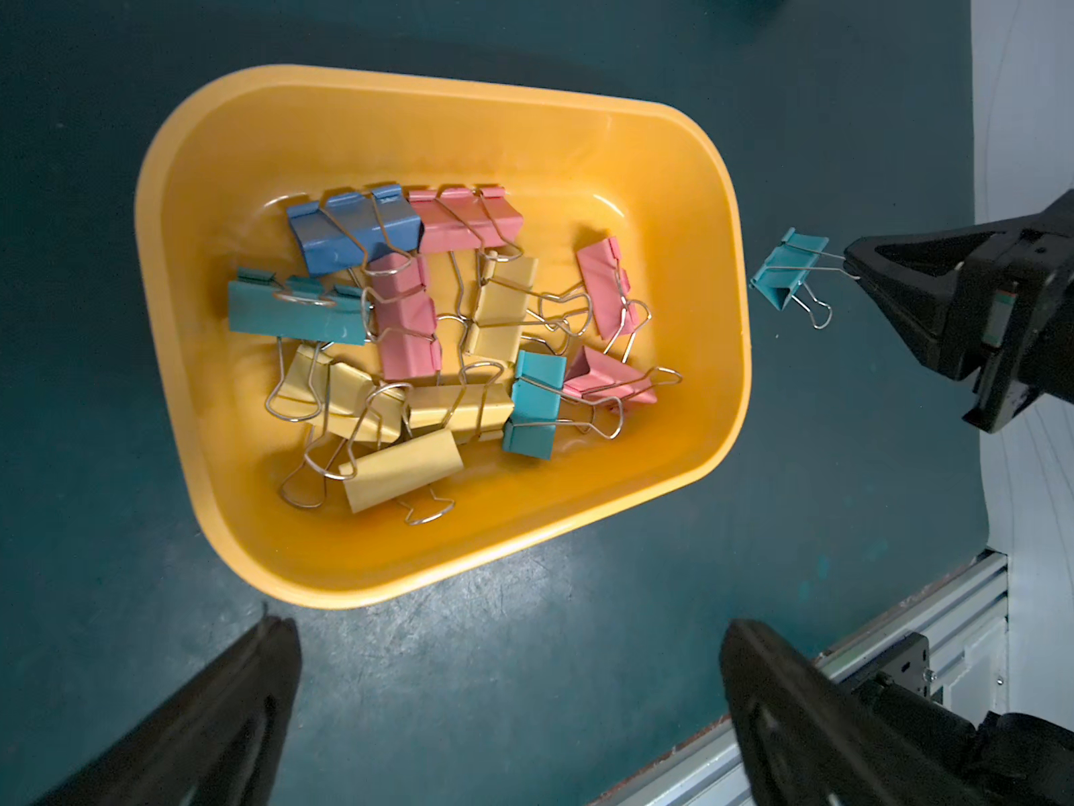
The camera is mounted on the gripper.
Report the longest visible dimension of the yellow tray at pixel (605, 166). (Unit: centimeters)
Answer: ~24.0 centimeters
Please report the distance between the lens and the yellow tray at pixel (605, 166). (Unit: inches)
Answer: ~9.2 inches
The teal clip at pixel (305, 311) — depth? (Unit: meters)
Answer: ~0.177 meters
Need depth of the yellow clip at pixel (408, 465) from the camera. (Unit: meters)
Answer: ~0.193 meters
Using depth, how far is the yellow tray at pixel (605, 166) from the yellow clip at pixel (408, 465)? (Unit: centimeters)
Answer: ~17.2 centimeters
